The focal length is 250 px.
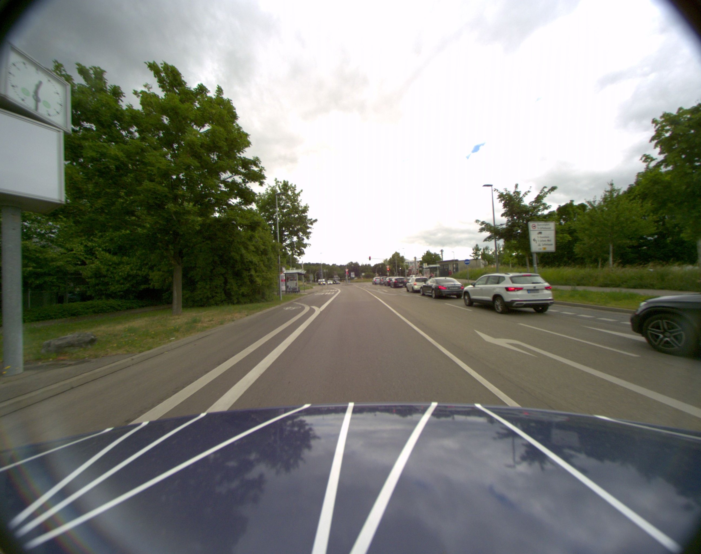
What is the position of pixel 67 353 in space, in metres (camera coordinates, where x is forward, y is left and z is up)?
(5.12, 5.91, -1.54)

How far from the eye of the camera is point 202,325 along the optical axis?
28.5 ft

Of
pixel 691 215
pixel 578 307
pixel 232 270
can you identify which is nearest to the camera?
pixel 691 215

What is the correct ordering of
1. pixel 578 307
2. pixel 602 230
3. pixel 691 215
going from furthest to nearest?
pixel 602 230, pixel 578 307, pixel 691 215

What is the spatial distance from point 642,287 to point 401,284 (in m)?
20.7

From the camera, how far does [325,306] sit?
48.5 feet

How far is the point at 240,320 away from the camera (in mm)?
9626

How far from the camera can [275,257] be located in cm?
1770

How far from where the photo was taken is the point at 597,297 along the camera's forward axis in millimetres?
12407

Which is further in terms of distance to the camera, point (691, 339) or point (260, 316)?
point (260, 316)

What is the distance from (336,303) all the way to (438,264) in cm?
4278

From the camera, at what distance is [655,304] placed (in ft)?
31.0

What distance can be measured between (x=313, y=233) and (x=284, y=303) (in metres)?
11.9

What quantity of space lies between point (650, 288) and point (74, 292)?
124ft

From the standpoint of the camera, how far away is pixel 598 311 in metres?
9.64

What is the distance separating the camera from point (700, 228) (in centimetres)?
793

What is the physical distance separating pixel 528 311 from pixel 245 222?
35.6ft

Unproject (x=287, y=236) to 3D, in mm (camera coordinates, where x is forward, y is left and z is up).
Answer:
(24441, 6357, 4320)

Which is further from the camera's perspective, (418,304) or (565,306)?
(418,304)

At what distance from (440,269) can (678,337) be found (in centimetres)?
5119

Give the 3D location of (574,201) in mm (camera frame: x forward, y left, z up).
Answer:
(32314, -29244, 10219)

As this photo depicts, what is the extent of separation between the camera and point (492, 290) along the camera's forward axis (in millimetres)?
10098

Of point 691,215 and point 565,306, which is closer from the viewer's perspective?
point 691,215
